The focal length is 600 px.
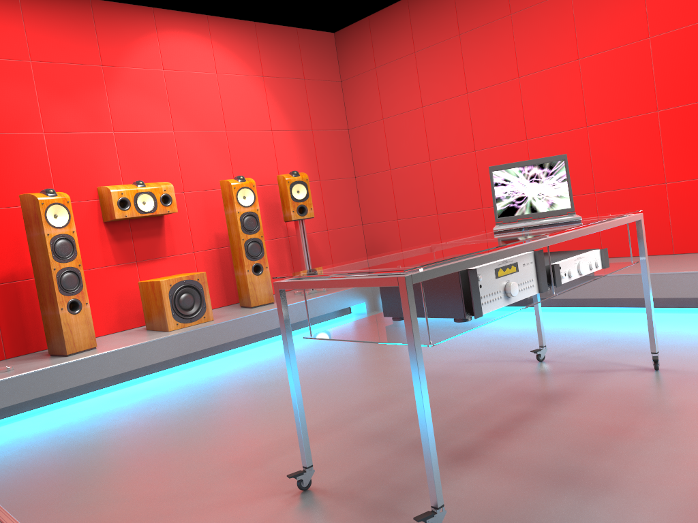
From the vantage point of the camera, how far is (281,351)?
13.7 feet

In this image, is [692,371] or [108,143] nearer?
[692,371]

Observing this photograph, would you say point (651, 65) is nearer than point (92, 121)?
Yes

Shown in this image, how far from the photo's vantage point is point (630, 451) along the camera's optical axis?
1.86 m

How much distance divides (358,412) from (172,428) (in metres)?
0.89

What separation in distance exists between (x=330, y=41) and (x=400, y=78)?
986 mm

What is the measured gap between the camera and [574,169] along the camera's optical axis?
4642 mm

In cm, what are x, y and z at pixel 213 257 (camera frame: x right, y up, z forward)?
(-115, 4, 513)

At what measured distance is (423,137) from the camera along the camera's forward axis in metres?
5.62

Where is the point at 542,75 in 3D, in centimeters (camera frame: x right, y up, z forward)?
(151, 145, 470)

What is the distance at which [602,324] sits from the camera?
355 cm

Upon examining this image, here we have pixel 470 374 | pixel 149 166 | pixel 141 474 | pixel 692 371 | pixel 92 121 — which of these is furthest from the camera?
pixel 149 166

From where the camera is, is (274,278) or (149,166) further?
(149,166)

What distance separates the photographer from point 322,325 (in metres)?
4.99

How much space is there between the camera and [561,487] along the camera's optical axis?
5.57 ft

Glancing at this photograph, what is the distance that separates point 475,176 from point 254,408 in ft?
10.5

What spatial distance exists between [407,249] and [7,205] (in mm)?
3122

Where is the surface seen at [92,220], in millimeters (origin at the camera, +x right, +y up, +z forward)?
(-1888, 298, 4447)

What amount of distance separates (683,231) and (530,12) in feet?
6.62

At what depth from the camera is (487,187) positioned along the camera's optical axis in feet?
17.1

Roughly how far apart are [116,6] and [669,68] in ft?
13.3

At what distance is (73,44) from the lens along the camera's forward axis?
4418mm

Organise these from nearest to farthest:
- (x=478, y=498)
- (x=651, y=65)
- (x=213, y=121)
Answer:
(x=478, y=498) → (x=651, y=65) → (x=213, y=121)
